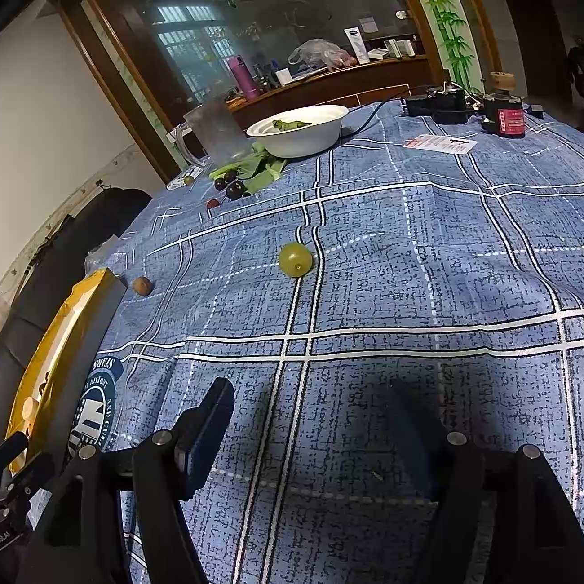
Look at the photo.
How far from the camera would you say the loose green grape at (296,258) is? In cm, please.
18.9 cm
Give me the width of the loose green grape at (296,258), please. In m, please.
0.025 m
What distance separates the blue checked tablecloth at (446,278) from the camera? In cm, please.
13.7 cm
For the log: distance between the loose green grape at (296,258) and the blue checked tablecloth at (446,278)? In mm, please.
101 mm
